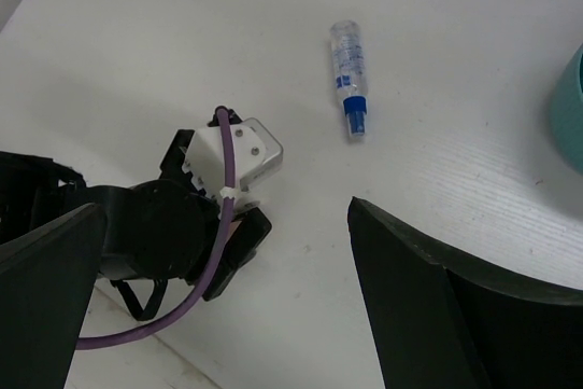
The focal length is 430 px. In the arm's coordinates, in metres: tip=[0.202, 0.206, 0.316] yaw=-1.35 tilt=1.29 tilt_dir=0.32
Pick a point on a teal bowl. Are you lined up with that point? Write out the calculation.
Teal bowl: pixel (567, 99)
Spot straight below the gripper: (341, 287)
Offset right in the picture: about 0.200 m
Offset up in the picture: about 0.127 m
Picture right, in the arm's axes = (cos(yaw), sin(yaw)) = (cos(-1.35), sin(-1.35)) = (0.219, -0.976)
Picture up, in the arm's axes = (-sin(yaw), cos(yaw)) = (0.976, 0.219)
Move = offset right * picture right + offset up * picture up = 0.200 * (0.219, -0.976) + 0.127 * (0.976, 0.219) = (0.168, -0.167) m
Target = tip + move = (0.202, 0.206) + (0.168, -0.167) = (0.370, 0.039) m
Length of the move = sqrt(0.168^2 + (-0.167)^2) = 0.237 m
Lined up (within 0.02 m)? 0.237 >= 0.02, so no
